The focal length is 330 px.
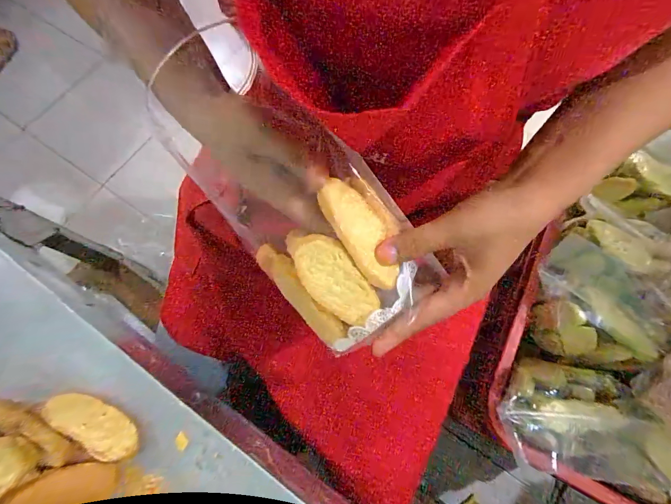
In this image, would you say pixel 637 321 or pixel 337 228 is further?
pixel 637 321

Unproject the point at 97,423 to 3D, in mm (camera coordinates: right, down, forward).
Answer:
(-203, 146, 285)

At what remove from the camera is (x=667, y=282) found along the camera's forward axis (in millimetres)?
404

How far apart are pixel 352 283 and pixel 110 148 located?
1.276m

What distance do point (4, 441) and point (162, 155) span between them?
119.8 cm

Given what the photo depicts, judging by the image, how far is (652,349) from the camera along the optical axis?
0.378 m

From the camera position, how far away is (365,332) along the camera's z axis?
0.823 ft

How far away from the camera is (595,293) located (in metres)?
0.413

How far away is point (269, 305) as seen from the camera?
1.581 ft

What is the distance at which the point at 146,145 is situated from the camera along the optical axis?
1.261 m

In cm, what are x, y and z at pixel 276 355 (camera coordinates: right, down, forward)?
(-8.3, 14.4, 46.6)

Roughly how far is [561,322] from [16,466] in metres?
0.557

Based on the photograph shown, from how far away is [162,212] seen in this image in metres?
1.192

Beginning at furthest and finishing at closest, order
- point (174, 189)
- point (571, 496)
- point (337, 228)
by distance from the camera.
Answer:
point (174, 189) → point (571, 496) → point (337, 228)

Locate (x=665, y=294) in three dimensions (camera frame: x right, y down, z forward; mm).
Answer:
(396, 51, 400)

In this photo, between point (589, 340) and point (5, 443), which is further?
point (589, 340)

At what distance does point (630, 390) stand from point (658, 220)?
24.4cm

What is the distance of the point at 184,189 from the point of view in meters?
0.434

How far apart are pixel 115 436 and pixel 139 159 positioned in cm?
118.8

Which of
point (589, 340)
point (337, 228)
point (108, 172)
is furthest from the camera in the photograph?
point (108, 172)

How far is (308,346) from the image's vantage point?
0.481 m

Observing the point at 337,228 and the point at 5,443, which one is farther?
the point at 5,443

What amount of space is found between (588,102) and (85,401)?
0.470 meters
